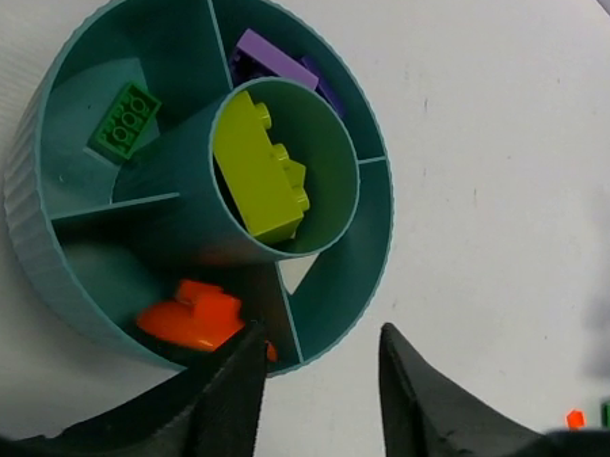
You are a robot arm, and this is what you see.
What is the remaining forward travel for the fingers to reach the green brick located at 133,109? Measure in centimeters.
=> 11.9 centimeters
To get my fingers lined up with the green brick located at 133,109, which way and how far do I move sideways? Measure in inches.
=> 3.4 inches to the left
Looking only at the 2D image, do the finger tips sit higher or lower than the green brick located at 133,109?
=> lower
